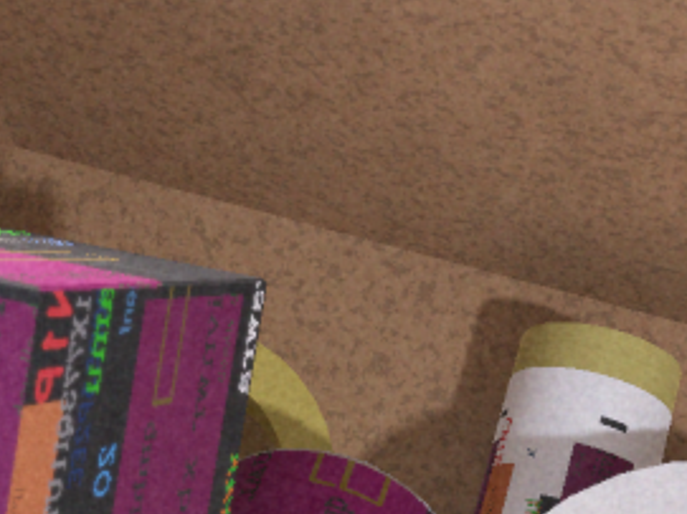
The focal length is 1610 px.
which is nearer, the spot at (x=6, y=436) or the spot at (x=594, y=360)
The spot at (x=6, y=436).
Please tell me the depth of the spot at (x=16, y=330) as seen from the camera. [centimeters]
25.7 cm.
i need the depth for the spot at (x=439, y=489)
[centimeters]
52.1 cm.
